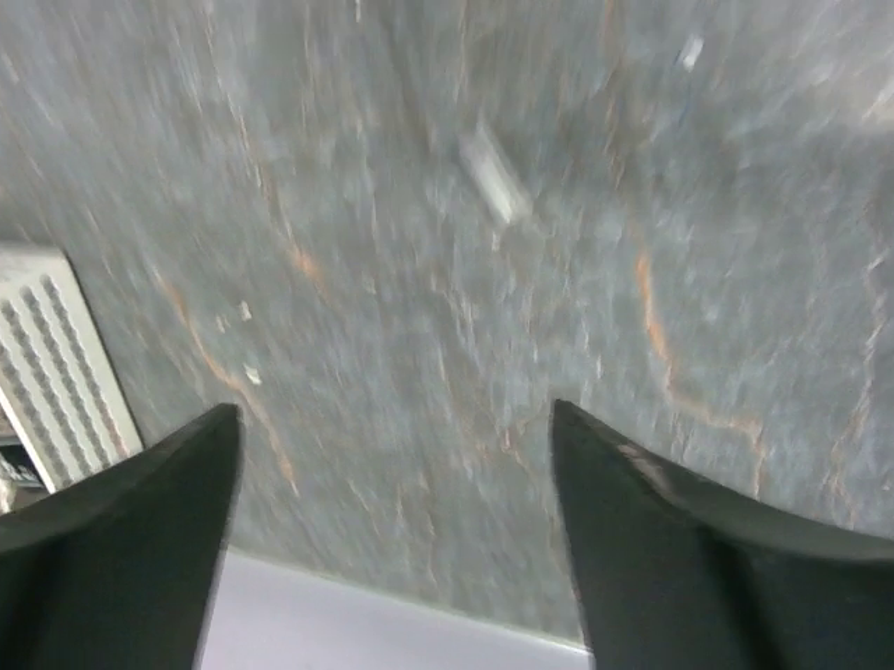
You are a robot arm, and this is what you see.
The horizontal offset in the image from the tool tip to the white perforated plastic basket located at x=3, y=286 is 22.2 cm left.
Looking down the gripper's axis, the fingertips are behind the white perforated plastic basket located at x=3, y=286 by 15.8 cm.
